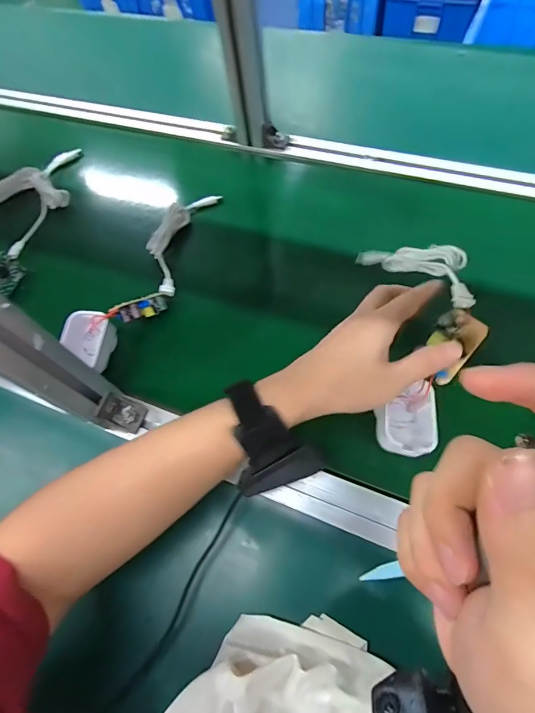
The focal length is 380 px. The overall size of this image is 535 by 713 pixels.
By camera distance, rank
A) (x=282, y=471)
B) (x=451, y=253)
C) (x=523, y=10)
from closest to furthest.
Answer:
(x=282, y=471)
(x=451, y=253)
(x=523, y=10)

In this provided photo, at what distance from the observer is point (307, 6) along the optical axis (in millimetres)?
1945

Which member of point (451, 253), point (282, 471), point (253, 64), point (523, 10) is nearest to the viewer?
point (282, 471)

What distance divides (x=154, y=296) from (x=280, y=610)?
13.16 inches

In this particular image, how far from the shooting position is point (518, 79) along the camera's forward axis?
1.866 ft

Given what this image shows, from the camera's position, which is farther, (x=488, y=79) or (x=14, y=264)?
(x=488, y=79)

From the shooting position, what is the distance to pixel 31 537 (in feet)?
0.80

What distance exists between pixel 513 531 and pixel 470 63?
29.54 inches

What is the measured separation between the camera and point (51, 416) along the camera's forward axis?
0.77m

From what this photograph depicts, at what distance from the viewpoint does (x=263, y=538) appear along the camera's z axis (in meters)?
0.34

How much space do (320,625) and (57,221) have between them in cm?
60.8

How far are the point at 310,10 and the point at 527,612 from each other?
8.663 feet

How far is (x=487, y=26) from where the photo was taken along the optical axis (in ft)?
3.47

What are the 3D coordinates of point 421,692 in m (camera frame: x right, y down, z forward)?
(0.072, 0.156, 0.176)

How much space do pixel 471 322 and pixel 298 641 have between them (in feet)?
0.94

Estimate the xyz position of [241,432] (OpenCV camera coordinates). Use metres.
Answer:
(-0.018, 0.053, 0.264)

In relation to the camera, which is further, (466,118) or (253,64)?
(466,118)

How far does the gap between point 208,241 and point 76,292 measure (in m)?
0.28

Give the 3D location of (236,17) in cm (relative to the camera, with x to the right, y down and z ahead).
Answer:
(-3.5, -38.3, 42.7)

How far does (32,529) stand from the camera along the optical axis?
0.806 feet

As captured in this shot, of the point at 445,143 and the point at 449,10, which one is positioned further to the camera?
the point at 449,10

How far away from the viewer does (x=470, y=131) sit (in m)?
0.61

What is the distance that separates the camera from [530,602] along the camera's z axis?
0.326 feet
